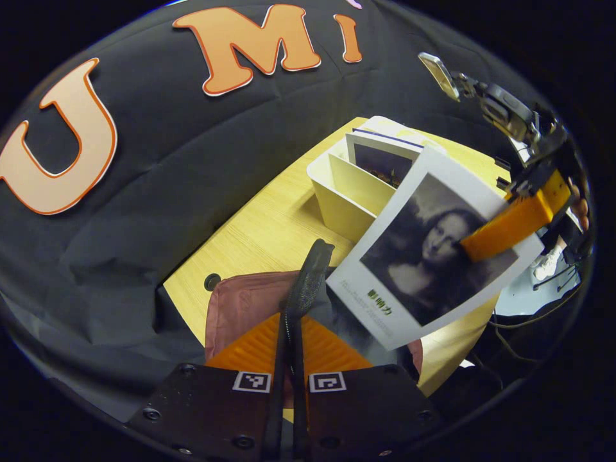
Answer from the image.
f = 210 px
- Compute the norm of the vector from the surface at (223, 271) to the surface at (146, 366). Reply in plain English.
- Looks like 40.8 centimetres.
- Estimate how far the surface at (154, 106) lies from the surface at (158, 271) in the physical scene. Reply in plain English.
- ~50.6 centimetres
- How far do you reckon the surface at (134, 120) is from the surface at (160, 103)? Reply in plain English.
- Straight line: 5.7 centimetres.
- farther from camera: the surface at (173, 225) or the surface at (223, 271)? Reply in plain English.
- The surface at (223, 271) is the farther one.
